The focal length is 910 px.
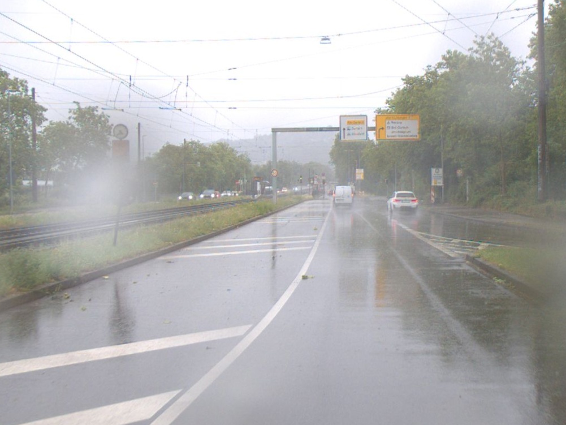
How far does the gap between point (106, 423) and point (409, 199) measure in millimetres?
52947

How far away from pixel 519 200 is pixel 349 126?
2235cm

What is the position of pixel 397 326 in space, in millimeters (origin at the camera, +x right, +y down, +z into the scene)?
(9210, 8778, 73375)

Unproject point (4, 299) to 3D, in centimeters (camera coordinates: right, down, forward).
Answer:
(-349, 104, 1200)

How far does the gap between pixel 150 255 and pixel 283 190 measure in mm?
53959

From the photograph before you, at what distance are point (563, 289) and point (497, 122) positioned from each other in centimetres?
4772

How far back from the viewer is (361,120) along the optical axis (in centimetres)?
7354

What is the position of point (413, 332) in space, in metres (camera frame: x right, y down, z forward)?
(10.53, 9.24, 73.20)

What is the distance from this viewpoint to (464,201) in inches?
2964

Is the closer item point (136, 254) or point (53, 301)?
point (53, 301)

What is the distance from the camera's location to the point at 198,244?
25994 millimetres

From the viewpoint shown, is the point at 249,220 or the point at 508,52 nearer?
the point at 249,220

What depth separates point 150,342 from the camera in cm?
937

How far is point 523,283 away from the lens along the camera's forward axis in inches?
559

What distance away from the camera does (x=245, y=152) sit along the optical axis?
7374 centimetres

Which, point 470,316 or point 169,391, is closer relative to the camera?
point 169,391

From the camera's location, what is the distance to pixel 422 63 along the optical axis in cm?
7250

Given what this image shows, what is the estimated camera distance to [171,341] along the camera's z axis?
9422 mm

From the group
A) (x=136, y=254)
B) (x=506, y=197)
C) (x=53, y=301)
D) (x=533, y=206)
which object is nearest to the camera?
(x=53, y=301)

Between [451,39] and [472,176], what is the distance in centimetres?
1072

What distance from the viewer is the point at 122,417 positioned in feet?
20.8

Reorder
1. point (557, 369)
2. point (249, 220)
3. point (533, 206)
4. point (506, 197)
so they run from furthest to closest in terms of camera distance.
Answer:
point (506, 197), point (533, 206), point (249, 220), point (557, 369)

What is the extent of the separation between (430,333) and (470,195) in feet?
36.3
